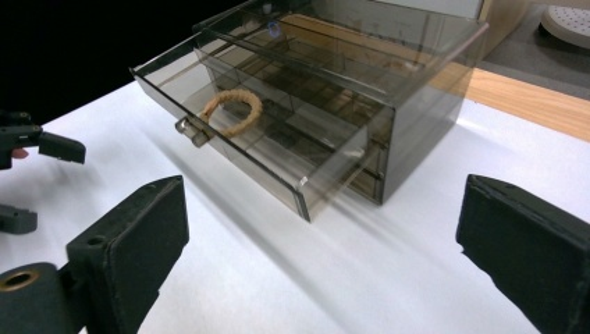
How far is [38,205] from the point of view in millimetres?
314

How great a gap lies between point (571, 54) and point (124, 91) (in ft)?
6.14

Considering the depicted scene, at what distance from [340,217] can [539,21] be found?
2083mm

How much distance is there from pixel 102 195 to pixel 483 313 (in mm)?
349

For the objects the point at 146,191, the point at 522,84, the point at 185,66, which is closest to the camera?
the point at 146,191

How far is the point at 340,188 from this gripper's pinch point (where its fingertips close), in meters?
0.09

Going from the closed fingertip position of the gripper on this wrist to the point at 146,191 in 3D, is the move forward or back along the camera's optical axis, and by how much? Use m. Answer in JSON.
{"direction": "back", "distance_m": 0.032}

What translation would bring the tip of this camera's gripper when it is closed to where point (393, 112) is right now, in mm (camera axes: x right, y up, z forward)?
(50, 39, 69)

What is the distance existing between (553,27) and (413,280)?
6.184 ft

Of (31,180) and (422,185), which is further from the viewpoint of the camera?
(31,180)

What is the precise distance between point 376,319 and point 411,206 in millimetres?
98

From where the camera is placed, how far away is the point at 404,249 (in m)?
0.23

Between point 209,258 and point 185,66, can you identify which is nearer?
point 209,258

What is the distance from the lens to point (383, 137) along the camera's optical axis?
199 mm

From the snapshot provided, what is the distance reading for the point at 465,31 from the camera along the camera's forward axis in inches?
9.21

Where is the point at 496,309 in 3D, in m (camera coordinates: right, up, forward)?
(0.131, -0.093, 0.195)

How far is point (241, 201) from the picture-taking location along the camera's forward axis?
0.28 meters

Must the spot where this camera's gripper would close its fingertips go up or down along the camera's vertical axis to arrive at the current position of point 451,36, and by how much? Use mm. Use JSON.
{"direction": "up", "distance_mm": 115}

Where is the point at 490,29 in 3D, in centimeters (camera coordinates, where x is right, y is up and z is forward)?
(90.0, 62.8, 137.7)

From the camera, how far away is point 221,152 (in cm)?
22.2

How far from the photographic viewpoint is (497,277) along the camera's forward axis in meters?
0.08

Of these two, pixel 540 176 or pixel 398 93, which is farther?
pixel 540 176

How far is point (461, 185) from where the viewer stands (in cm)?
26.2

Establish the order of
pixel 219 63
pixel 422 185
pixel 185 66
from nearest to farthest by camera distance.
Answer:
pixel 422 185, pixel 219 63, pixel 185 66

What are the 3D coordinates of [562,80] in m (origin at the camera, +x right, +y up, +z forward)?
(1.161, 0.375, 1.300)

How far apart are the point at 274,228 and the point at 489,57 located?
5.464 ft

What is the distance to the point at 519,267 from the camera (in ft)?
0.24
